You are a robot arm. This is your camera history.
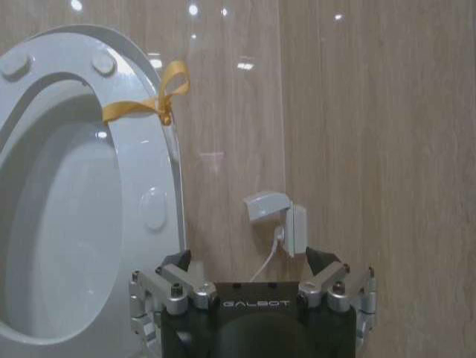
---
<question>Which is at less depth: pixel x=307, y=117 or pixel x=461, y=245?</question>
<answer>Pixel x=461, y=245 sits closer.</answer>
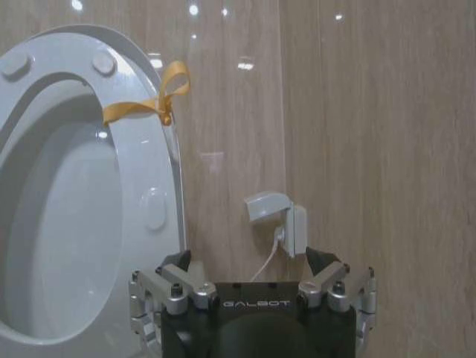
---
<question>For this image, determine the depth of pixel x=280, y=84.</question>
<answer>Somewhere near 76.0 centimetres.</answer>
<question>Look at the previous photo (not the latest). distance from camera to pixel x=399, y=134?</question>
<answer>Estimated at 31.4 centimetres.</answer>
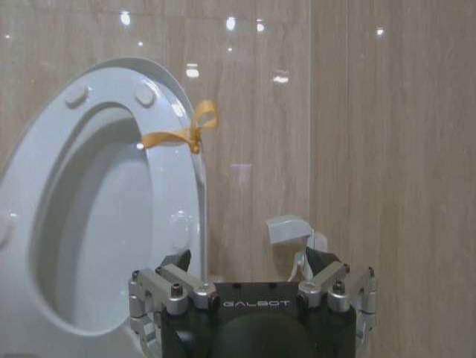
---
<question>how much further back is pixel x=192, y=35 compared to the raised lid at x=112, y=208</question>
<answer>Pixel x=192, y=35 is farther by 33.3 centimetres.</answer>
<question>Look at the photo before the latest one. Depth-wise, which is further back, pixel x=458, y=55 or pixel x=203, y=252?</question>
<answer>Pixel x=203, y=252 is further.</answer>
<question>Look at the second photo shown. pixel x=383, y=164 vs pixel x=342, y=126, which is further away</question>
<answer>Pixel x=342, y=126 is further.</answer>
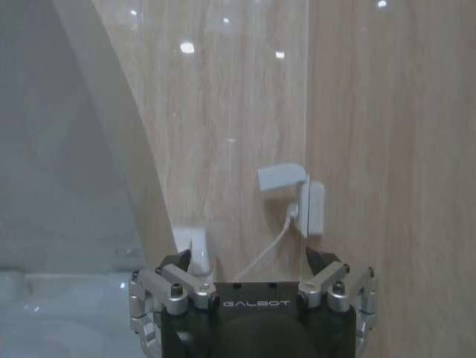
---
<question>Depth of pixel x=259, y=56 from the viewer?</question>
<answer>Maybe 68.8 centimetres.</answer>
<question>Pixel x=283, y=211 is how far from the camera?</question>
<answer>Roughly 66.9 centimetres from the viewpoint.</answer>
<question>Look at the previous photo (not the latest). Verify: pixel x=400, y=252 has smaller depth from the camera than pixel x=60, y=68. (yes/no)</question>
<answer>yes</answer>
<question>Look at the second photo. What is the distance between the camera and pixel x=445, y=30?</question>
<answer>It's roughly 25.2 centimetres from the lens.</answer>
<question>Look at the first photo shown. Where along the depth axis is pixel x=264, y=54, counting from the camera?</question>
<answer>About 75.2 centimetres.</answer>
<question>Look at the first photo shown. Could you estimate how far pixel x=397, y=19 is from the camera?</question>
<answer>Maybe 31.3 centimetres.</answer>
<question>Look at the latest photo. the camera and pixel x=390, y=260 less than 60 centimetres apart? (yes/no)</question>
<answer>yes</answer>
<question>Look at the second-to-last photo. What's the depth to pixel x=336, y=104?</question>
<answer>The depth is 58.4 centimetres.</answer>
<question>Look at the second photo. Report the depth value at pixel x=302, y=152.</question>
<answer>I'd estimate 62.6 centimetres.</answer>
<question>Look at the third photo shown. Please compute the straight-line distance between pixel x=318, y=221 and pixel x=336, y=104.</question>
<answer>approx 24.1 centimetres</answer>
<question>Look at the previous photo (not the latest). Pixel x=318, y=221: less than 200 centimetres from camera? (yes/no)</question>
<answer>yes</answer>
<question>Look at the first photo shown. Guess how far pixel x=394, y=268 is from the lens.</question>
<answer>The depth is 33.2 centimetres.</answer>
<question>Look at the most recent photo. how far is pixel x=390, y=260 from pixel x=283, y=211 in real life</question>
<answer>About 35.8 centimetres, straight-line.</answer>
